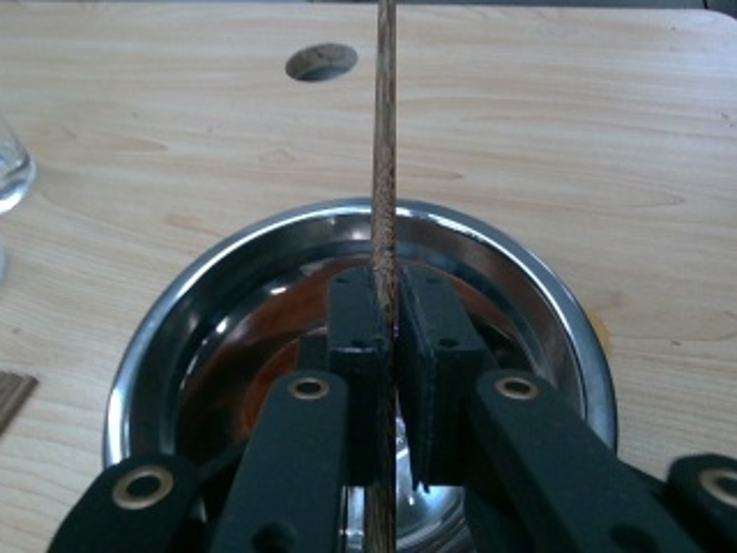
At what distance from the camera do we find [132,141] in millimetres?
304

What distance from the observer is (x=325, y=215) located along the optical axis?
0.17m

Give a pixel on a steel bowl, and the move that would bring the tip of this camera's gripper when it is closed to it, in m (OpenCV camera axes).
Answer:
(203, 335), offset (-0.059, 0.013, 0.054)

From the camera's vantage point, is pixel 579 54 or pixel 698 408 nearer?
pixel 698 408

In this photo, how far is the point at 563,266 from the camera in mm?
214

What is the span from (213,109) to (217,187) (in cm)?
7.9

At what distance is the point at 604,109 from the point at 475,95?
69mm

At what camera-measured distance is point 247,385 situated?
17.0cm

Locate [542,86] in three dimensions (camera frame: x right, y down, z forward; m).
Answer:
(0.100, -0.110, 0.293)

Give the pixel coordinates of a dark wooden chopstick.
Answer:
(385, 150)

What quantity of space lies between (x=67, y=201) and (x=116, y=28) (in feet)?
0.72

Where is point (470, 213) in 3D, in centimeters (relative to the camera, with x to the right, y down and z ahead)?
(4.8, -3.0, 23.8)

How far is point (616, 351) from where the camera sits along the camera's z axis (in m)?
0.19

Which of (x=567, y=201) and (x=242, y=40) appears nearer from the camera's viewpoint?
(x=567, y=201)

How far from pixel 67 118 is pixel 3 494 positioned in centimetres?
25.4

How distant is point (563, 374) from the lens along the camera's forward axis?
13.8cm

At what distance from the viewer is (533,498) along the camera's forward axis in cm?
5.5

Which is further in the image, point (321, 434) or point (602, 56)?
point (602, 56)

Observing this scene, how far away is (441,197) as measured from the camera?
247mm
